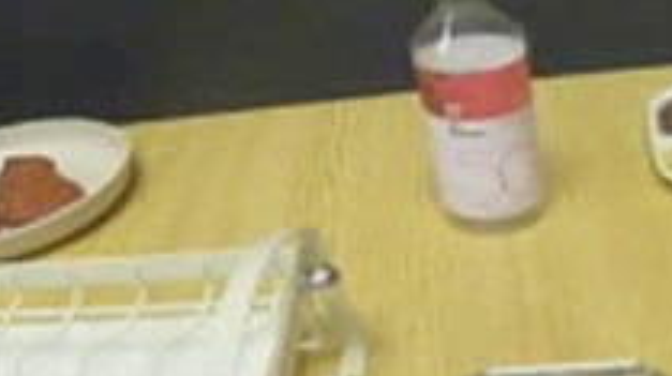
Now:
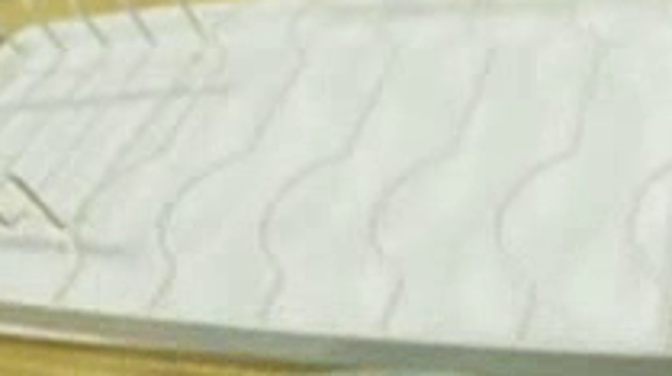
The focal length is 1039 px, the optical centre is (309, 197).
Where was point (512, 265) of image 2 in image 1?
out of view
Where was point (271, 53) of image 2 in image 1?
out of view
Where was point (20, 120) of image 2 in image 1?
out of view
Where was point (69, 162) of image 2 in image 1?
out of view
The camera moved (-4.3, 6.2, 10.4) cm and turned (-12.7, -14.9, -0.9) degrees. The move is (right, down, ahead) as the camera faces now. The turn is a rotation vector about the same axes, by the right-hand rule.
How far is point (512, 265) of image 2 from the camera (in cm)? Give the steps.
Same point in image 1: out of view, so can't triangulate
Estimated depth ≈ 35.0 cm
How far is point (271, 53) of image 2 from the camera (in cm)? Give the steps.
Same point in image 1: out of view, so can't triangulate
Estimated depth ≈ 49.5 cm
